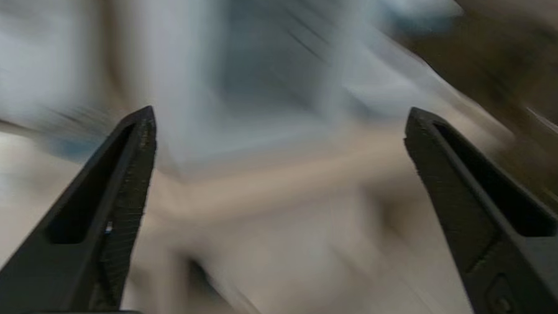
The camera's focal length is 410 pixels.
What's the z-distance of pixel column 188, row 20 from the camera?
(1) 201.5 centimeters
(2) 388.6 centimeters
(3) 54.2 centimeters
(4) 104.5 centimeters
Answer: (3)
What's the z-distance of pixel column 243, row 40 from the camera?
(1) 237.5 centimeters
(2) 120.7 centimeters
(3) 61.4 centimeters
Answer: (3)
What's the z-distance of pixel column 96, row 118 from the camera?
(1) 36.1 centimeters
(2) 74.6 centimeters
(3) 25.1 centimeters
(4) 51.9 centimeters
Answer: (2)
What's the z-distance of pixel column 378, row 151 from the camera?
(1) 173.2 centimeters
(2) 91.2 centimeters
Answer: (2)
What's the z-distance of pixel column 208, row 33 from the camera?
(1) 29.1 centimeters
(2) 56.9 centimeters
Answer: (2)
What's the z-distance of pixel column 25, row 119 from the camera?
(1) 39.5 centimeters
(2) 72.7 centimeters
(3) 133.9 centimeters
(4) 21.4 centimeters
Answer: (2)
